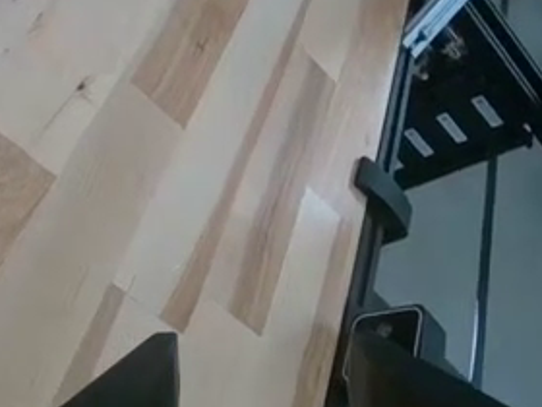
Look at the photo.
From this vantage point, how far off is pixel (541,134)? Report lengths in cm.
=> 73.5 centimetres
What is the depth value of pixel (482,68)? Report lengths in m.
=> 0.690 metres
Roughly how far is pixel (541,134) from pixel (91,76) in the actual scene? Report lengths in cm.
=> 58.2 centimetres
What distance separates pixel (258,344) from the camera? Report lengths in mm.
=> 320 millimetres
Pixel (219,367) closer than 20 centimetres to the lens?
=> No
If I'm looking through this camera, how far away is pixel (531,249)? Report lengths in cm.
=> 288.4 centimetres
